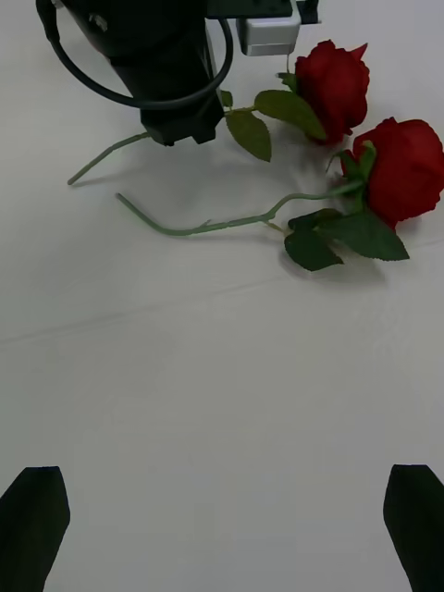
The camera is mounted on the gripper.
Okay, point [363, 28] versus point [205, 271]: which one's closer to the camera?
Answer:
point [205, 271]
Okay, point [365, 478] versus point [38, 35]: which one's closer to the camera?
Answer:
point [365, 478]
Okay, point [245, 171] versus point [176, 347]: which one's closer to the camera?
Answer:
point [176, 347]
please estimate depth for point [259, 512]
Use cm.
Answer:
approximately 26.0 cm
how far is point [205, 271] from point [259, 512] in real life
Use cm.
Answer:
approximately 19.6 cm
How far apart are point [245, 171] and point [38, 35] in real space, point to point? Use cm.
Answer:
approximately 36.2 cm
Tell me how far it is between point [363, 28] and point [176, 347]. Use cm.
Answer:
approximately 41.6 cm
